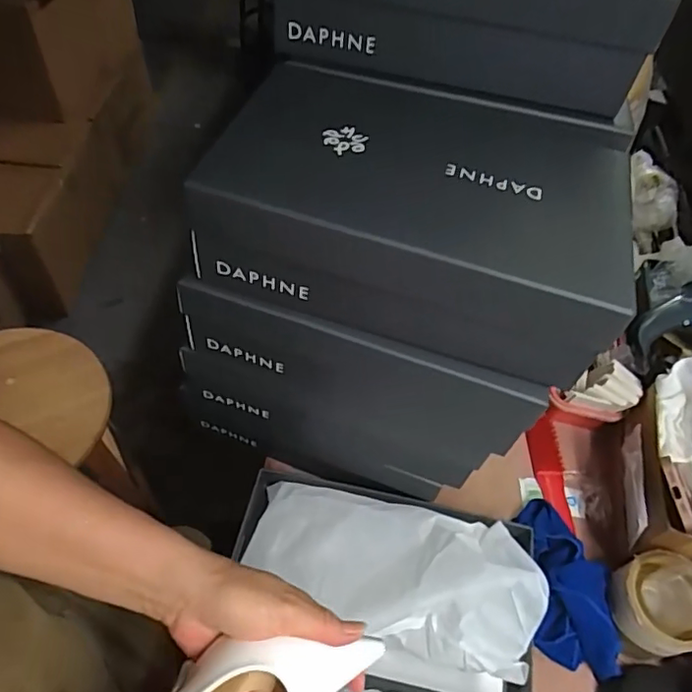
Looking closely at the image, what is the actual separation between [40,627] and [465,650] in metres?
0.337

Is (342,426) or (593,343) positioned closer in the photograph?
(593,343)

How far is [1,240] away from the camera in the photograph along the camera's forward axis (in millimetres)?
1288

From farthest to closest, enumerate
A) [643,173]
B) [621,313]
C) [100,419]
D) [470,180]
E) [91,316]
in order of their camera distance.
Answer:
[91,316], [643,173], [100,419], [470,180], [621,313]

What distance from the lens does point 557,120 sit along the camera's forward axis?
0.470 m

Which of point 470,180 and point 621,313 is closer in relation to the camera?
point 621,313

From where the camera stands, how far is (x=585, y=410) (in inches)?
27.60

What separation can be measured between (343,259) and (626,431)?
47.5 centimetres

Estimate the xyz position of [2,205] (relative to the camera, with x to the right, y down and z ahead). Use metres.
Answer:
(-0.917, -0.374, 1.514)

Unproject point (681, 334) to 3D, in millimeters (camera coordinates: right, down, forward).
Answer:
(428, -14, 724)

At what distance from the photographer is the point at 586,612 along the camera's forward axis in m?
0.555

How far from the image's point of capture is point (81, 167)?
165.2 cm

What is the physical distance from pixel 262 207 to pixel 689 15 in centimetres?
85.1

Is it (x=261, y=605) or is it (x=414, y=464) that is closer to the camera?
(x=261, y=605)

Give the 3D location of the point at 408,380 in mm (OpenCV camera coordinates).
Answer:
(50, 28, 452)

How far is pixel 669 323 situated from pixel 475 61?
0.418 m

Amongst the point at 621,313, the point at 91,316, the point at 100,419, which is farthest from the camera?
the point at 91,316

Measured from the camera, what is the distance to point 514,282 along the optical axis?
0.358 metres

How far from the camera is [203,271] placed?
43.9cm

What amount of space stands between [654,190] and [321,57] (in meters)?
0.691

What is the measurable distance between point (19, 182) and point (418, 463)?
149.0cm

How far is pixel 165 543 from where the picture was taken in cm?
37.0

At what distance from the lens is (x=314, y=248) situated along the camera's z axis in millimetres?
382
